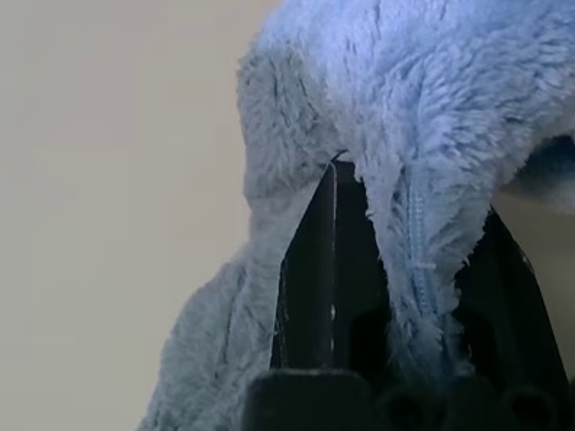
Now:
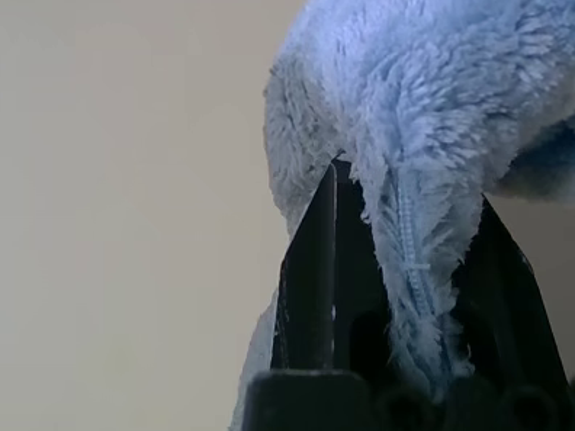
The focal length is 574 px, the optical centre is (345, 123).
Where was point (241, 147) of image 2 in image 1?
[51, 147]
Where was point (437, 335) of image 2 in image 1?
moved
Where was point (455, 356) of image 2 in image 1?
on the gripper
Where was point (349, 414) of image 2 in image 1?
on the gripper
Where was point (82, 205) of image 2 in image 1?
out of view
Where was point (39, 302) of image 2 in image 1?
out of view
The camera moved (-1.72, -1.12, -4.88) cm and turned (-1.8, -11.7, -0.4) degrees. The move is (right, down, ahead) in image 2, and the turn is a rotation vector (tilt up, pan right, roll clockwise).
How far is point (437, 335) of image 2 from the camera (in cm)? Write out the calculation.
Match in image 1: it moved, so can't triangulate
Depth by eye ~ 8.1 cm
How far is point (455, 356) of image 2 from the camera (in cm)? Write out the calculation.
Match in image 1: it moves with the camera, so can't triangulate
Depth by eye ~ 8.1 cm
